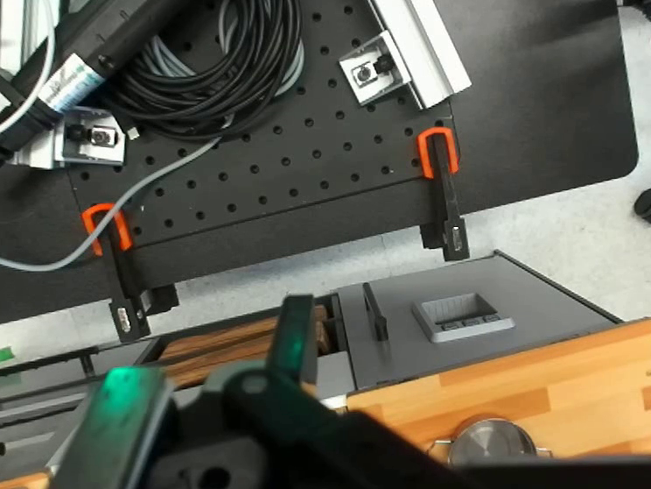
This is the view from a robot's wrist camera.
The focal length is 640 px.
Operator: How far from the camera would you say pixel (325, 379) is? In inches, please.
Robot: 30.1 inches
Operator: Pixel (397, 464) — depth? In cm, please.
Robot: 8.4 centimetres
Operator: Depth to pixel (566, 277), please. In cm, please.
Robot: 126.6 centimetres
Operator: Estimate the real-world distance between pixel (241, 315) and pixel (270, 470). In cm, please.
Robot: 117.9 centimetres
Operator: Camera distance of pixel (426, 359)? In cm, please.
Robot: 74.8 centimetres
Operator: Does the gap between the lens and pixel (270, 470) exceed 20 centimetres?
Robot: No
